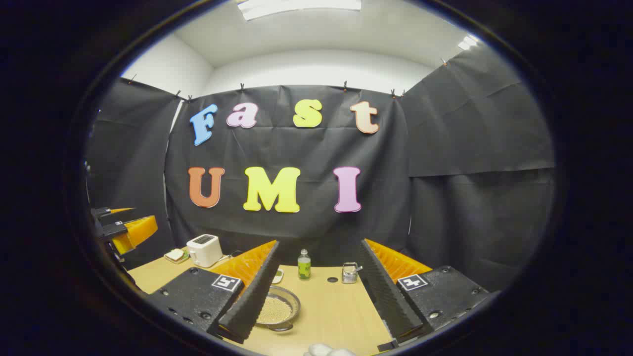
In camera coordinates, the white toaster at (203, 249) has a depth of 23 in.
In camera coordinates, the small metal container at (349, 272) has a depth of 24 in.
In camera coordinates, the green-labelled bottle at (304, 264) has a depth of 25 in.
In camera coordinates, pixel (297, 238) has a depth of 35 in.
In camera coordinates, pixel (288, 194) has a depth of 37 in.
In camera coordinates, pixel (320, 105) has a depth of 40 in.
